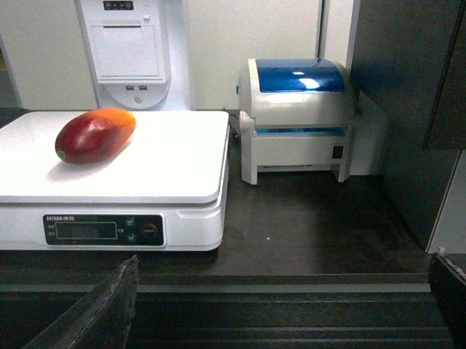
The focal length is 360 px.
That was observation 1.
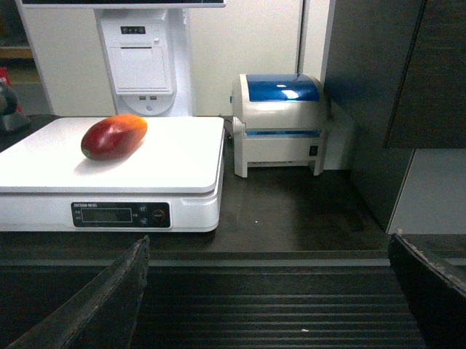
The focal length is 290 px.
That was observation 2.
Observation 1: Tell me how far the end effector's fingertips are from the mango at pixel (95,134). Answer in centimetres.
36.2 cm

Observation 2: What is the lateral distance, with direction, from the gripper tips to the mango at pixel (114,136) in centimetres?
left 18.7 cm

